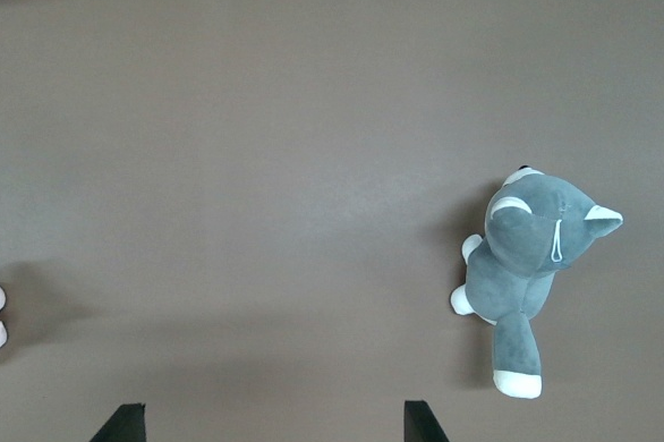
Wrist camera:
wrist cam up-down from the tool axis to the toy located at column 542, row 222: up: 5 cm
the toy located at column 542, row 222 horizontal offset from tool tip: right: 27 cm
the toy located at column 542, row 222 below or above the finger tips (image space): above
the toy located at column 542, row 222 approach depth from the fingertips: 31 cm
